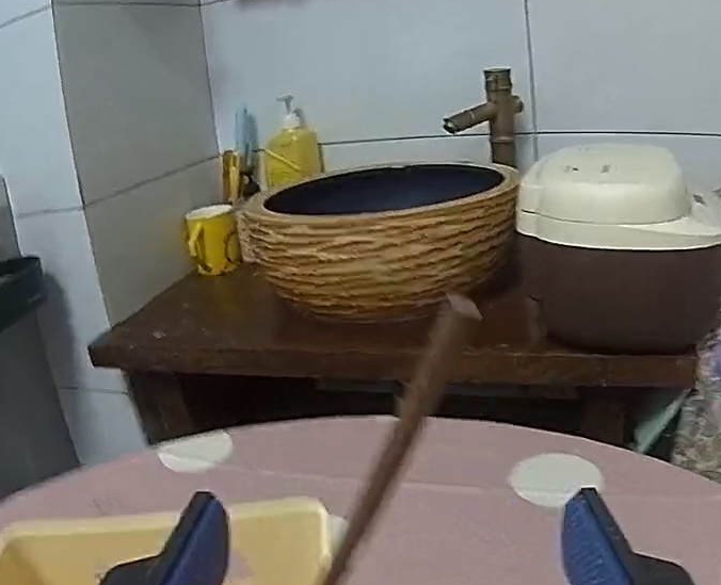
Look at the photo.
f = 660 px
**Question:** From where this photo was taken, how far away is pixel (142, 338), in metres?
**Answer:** Somewhere near 0.858 metres.

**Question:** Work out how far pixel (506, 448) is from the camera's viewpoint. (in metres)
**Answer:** 0.515 metres, roughly.

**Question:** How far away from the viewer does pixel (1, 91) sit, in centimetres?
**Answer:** About 83.9 centimetres from the camera.

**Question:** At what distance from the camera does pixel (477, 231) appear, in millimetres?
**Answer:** Close to 750 millimetres.

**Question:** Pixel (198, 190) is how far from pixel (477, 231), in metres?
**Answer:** Around 0.595 metres, point to point.

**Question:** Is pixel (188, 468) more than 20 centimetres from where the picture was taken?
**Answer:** Yes

